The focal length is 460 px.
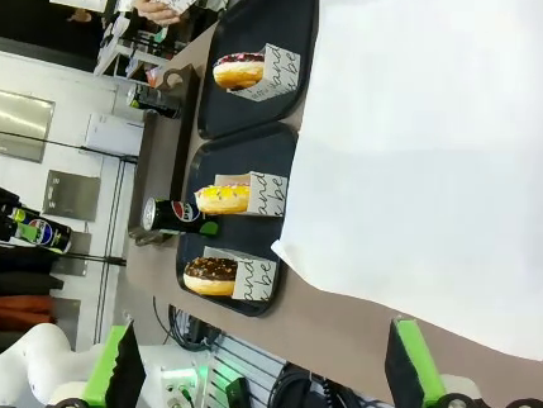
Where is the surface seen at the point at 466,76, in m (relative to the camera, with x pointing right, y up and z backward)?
(0.170, 0.110, -0.364)

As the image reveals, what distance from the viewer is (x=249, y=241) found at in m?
0.648

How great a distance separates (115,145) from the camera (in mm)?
3633

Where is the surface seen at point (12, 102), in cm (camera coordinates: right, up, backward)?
(-212.1, 84.0, -328.2)

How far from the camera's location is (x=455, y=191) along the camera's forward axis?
0.362 m

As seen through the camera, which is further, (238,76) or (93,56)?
(93,56)

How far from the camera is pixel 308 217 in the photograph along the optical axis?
0.483 metres

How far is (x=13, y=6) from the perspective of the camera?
3220mm

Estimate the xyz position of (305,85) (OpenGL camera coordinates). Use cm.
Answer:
(4.6, 15.6, -59.1)

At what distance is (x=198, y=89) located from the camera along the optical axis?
3.062ft

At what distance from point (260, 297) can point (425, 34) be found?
0.362m

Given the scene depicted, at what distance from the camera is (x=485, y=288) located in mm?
318

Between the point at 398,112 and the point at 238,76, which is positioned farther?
the point at 238,76

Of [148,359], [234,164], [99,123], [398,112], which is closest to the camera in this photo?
[398,112]

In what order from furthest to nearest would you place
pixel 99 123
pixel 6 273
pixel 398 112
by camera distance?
pixel 99 123 > pixel 6 273 > pixel 398 112

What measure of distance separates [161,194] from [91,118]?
2.918m

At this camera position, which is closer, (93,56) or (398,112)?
(398,112)

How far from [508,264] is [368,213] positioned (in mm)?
165

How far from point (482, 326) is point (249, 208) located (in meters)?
0.318

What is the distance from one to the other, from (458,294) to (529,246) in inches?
2.84

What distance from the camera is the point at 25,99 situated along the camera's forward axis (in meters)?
3.335

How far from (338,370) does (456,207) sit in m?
0.213

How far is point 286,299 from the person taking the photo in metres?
0.553
